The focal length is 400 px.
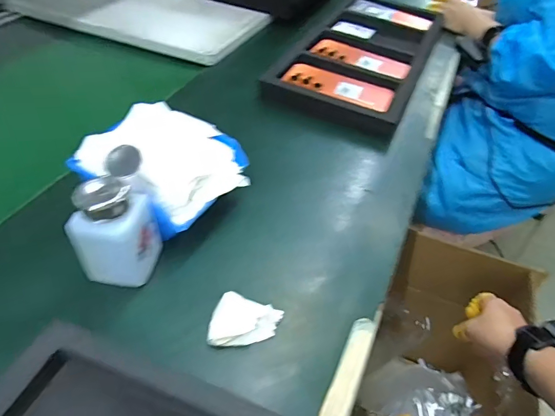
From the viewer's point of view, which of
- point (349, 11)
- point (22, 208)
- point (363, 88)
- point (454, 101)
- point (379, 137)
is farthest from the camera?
point (454, 101)

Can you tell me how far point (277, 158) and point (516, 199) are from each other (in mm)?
590

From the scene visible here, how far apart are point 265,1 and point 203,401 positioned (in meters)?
0.785

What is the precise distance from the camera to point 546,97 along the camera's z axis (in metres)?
0.768

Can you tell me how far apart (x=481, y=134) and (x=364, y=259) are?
544mm

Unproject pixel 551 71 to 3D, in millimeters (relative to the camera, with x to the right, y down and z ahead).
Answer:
(473, -236, 652)

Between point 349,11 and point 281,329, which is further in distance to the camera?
point 349,11

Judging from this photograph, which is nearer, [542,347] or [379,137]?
[542,347]

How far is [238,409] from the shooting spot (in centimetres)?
28.5

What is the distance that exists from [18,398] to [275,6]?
2.602ft

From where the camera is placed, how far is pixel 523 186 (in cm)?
83.5

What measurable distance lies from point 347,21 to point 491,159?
0.437m

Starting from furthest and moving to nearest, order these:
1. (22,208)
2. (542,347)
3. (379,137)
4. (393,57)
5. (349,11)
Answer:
(349,11), (393,57), (379,137), (22,208), (542,347)

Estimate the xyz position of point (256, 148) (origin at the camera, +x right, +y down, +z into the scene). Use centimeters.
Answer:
(-3.1, -9.2, 61.0)

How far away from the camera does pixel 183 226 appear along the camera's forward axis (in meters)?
0.388

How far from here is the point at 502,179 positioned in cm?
84.4

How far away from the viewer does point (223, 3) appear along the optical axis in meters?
0.851

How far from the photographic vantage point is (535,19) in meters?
0.708

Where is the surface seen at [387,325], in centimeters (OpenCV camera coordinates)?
(27.4, 29.0, 96.6)

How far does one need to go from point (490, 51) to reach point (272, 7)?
45.3cm

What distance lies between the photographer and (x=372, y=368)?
3.132 ft

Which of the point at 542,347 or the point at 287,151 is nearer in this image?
the point at 542,347

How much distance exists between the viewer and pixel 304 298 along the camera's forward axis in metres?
0.466
